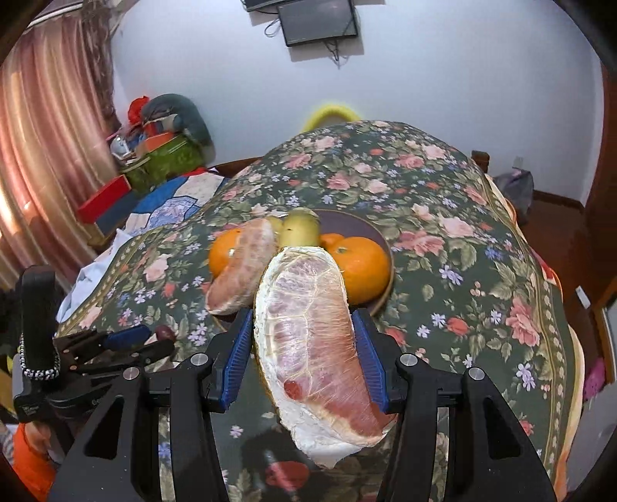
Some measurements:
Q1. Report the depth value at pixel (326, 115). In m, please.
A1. 1.218 m.

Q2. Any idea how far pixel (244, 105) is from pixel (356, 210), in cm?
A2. 137.3 cm.

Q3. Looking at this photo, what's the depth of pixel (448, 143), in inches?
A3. 44.2 in.

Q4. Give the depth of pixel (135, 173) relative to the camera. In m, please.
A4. 1.291 m.

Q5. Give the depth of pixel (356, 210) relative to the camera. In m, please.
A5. 0.352 m.

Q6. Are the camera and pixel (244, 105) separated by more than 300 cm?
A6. Nope.

